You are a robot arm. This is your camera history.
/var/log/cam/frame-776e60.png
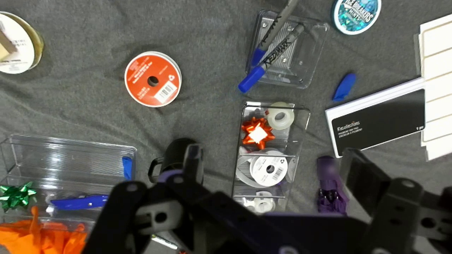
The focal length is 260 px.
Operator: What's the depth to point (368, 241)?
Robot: 0.073 meters.
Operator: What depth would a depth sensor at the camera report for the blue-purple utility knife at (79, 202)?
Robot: 0.552 meters.
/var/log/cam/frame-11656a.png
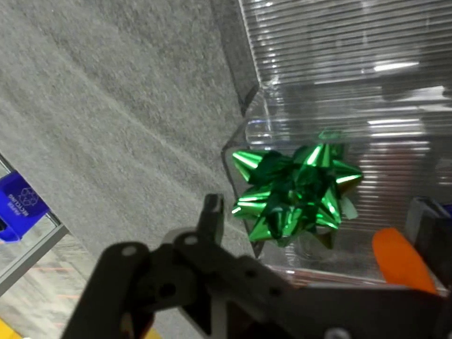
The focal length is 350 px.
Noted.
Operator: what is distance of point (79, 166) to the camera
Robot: 0.354 meters.
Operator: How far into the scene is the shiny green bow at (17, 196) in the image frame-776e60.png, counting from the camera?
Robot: 0.529 meters.
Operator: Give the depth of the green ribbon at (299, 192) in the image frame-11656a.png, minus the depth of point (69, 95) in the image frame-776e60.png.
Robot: -0.342 meters.
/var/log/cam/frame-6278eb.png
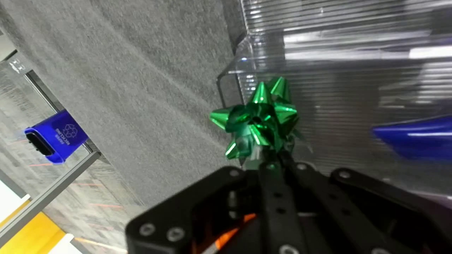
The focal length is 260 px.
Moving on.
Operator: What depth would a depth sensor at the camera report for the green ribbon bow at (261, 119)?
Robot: 0.157 meters.
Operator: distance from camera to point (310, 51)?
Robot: 0.185 meters.
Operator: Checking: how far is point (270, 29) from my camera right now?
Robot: 0.194 meters.
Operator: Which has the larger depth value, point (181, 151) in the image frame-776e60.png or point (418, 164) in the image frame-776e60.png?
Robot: Point (418, 164) in the image frame-776e60.png.
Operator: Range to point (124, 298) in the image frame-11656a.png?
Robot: 0.090 meters.
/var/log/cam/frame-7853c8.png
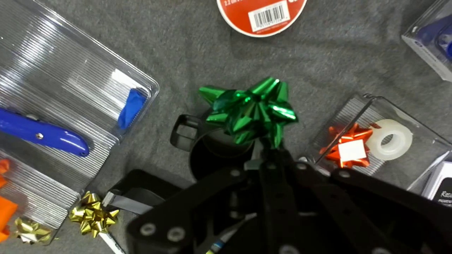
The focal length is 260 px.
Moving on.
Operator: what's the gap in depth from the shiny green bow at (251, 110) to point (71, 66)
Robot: 0.187 meters.
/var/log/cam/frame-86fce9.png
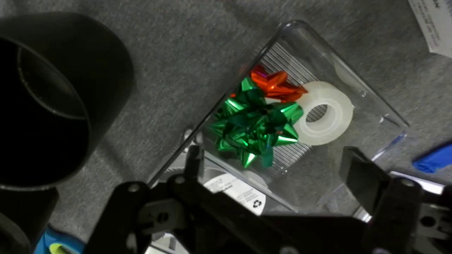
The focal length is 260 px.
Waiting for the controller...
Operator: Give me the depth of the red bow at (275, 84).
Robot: 0.211 meters.
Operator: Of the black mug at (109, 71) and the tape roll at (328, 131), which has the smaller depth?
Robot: The black mug.
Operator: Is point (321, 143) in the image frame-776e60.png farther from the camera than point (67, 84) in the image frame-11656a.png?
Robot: Yes.
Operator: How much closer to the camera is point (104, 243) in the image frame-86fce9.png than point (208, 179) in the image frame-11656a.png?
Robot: 0.208 meters.
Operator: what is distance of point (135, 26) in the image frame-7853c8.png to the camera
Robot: 0.316 meters.
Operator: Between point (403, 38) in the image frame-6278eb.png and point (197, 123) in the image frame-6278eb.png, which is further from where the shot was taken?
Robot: Point (197, 123) in the image frame-6278eb.png.
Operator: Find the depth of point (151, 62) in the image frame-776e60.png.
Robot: 0.463 meters.
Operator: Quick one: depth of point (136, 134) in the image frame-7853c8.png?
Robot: 0.368 meters.
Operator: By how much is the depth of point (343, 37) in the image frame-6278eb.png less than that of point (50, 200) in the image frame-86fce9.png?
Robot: 0.081 meters.
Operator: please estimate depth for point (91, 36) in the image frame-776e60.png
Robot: 0.453 meters.
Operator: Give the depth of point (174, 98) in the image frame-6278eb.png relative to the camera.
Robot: 0.286 meters.
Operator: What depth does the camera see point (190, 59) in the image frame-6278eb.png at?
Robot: 0.246 meters.
